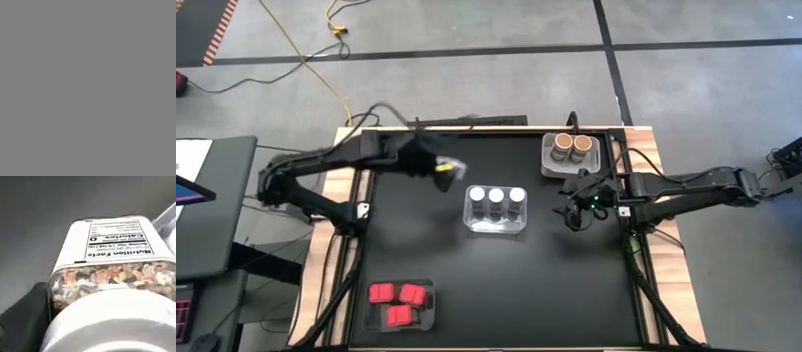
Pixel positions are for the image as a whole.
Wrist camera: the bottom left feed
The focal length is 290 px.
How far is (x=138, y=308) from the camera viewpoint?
0.07 m

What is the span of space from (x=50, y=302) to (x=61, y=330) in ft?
0.07

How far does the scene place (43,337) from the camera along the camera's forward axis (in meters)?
0.08

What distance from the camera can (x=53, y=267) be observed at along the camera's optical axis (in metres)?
0.36

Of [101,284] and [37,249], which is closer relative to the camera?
[101,284]

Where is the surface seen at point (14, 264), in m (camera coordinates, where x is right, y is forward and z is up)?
(-0.089, 0.354, 0.000)

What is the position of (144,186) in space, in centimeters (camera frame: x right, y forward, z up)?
(8.0, 41.0, 11.0)

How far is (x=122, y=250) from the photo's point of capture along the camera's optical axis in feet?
0.33

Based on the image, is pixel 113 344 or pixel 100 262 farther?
pixel 100 262

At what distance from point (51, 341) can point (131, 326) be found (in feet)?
0.06

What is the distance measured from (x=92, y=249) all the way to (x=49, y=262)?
0.848 feet

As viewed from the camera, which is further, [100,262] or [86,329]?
[100,262]

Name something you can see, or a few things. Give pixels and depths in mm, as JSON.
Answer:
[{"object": "white round lid", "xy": [128, 344], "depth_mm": 68}]

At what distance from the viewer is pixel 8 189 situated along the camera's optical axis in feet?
1.23

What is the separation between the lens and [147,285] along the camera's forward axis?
0.285 feet

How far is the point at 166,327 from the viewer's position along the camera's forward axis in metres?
0.07

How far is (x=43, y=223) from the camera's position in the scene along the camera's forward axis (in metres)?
0.37
